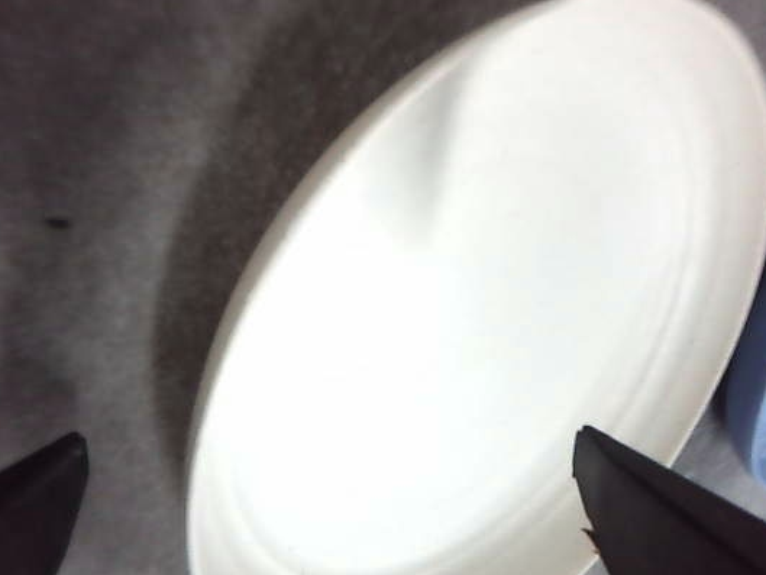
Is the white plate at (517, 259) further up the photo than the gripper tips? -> yes
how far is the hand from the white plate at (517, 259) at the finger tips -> about 9.3 centimeters
